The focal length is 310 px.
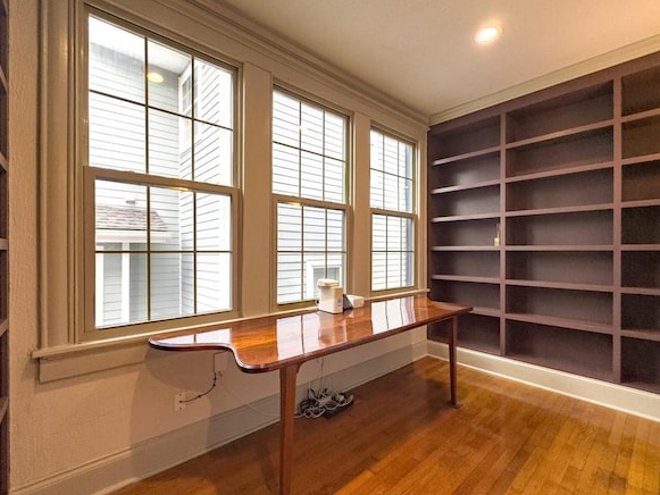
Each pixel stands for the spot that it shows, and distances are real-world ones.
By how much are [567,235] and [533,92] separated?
134cm

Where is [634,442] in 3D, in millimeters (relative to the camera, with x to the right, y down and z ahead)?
(1947, 1247, 1963)

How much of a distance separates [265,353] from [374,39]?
2227mm

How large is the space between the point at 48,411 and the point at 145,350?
44cm

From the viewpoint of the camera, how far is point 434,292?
12.2 feet

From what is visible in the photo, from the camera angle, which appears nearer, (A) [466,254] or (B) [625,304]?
(B) [625,304]

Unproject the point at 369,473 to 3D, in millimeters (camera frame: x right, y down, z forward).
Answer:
(219, 1244, 1694)

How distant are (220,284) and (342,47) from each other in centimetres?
193

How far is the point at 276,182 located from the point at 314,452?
5.97ft

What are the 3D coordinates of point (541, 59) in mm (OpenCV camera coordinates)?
(1678, -1490, 2490)

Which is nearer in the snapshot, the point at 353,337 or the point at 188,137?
the point at 353,337

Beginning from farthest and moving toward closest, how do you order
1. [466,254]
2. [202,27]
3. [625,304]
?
[466,254]
[625,304]
[202,27]

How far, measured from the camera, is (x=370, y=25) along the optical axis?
6.93 feet

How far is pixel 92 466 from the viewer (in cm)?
153

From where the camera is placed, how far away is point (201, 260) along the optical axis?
1.99m

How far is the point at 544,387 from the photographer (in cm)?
273

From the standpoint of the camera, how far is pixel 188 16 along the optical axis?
72.9 inches

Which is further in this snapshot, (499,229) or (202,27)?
(499,229)

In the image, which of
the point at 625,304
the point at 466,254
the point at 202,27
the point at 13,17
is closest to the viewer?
the point at 13,17

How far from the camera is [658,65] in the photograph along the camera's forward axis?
224cm

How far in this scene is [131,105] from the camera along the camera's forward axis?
5.76ft

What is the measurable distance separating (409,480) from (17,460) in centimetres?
184

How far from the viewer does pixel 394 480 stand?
5.39 feet
